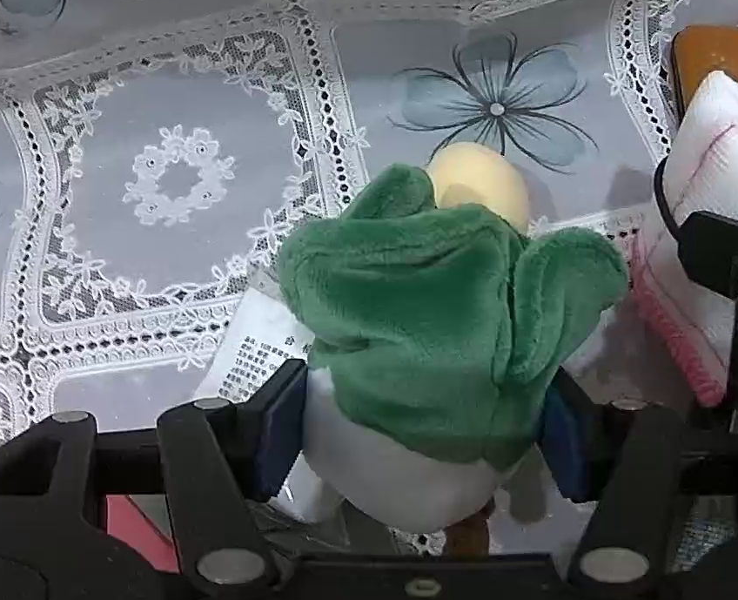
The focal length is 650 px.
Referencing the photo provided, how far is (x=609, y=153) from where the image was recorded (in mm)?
218

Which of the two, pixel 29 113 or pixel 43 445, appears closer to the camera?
pixel 43 445

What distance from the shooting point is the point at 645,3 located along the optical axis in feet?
0.678

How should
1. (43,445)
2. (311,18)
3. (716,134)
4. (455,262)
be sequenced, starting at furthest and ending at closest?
(311,18)
(716,134)
(455,262)
(43,445)

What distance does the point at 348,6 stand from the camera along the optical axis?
189 millimetres

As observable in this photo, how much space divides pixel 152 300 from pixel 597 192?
0.513 feet

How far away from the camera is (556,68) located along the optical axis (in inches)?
8.96

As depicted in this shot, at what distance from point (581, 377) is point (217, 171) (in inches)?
5.63

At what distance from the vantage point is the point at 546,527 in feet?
0.576

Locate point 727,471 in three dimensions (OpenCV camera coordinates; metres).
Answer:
(0.050, 0.026, 0.081)

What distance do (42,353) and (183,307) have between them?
0.054 metres

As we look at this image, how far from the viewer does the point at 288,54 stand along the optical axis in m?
0.215

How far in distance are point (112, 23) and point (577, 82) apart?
0.553 feet

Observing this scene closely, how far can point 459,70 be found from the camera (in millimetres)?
229

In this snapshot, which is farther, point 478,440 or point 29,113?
point 29,113

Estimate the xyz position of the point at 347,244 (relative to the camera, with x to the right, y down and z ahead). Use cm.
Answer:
(-0.4, -1.0, 11.1)

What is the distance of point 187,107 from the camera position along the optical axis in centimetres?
22.8

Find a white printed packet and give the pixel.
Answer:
[255,344]
